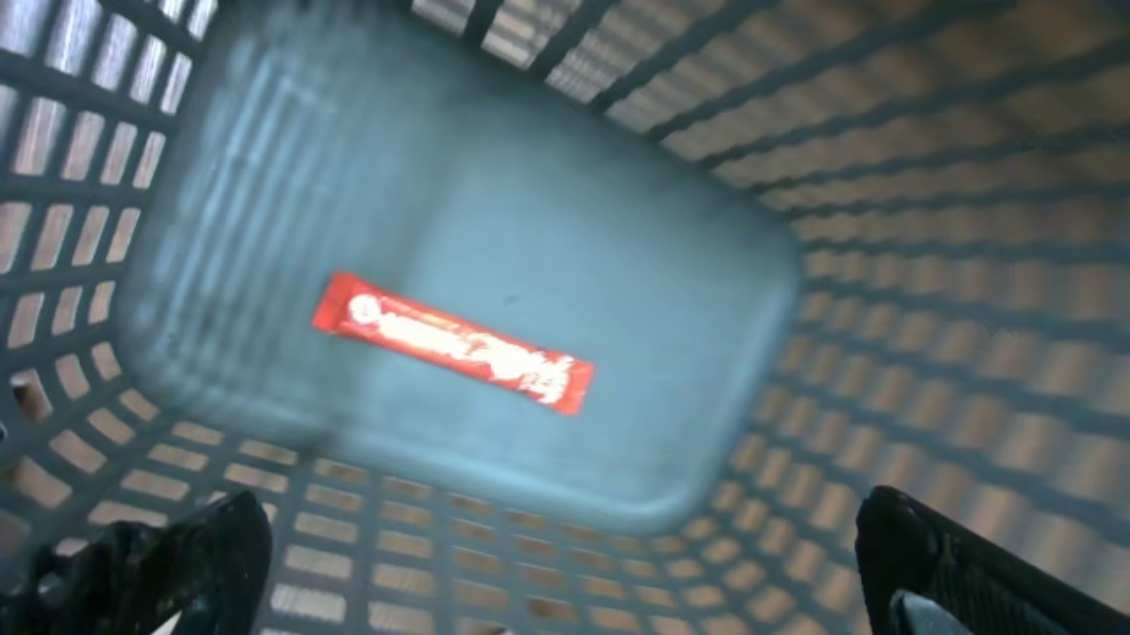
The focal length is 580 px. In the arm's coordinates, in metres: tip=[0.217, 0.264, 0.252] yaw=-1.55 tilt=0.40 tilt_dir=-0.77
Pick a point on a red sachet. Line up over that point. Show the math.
Red sachet: pixel (366, 314)
Spot straight below the gripper: (442, 306)
Offset right in the image ≈ -0.040 m
Offset up in the image ≈ -0.003 m
Image right, in the arm's axes = (cos(yaw), sin(yaw)) = (cos(-1.55), sin(-1.55)) = (0.021, -1.000)
Image up, in the arm's axes = (-sin(yaw), cos(yaw)) = (1.000, 0.021)
Move = offset right × image right + offset up × image up = -0.040 × (0.021, -1.000) + (-0.003) × (1.000, 0.021) = (-0.004, 0.040) m
Goal = tip + move = (0.217, 0.264) + (-0.004, 0.040) = (0.213, 0.304) m
Distance to move = √((-0.004)² + 0.040²) = 0.040 m
Lined up before the move (within 0.02 m)? 0.040 ≥ 0.02, so no
